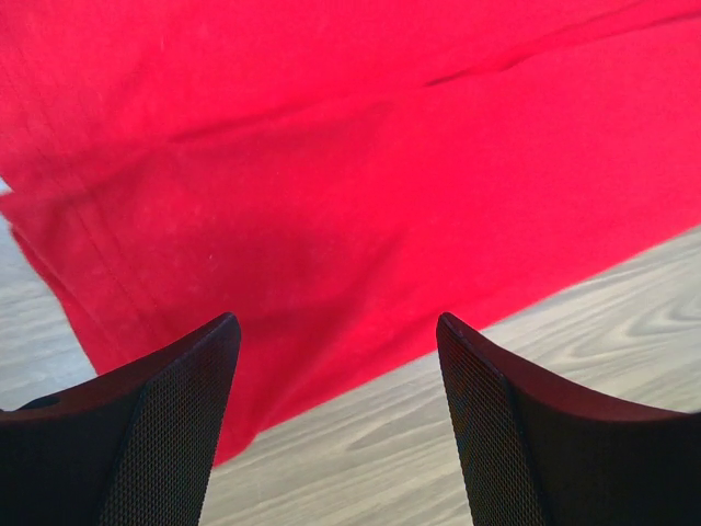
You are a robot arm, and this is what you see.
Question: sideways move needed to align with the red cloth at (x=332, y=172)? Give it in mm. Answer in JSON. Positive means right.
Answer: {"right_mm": -2}

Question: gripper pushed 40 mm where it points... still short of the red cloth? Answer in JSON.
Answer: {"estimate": true}

